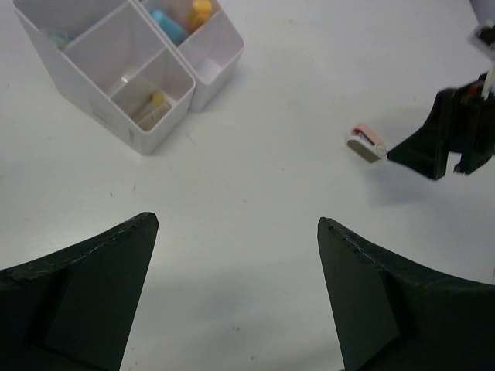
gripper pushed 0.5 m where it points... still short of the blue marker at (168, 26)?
No.
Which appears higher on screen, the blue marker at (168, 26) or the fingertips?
The blue marker at (168, 26).
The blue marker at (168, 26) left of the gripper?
Yes.
